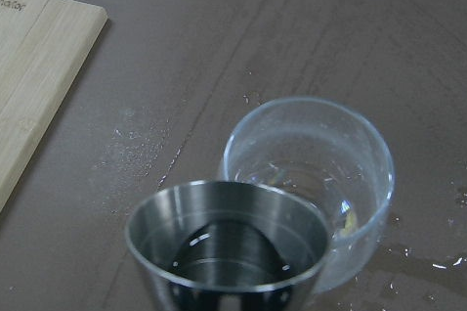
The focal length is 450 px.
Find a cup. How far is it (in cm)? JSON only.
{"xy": [230, 253], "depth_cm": 18.1}
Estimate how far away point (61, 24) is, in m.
0.458
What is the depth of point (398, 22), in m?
0.420
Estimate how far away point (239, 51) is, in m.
0.432
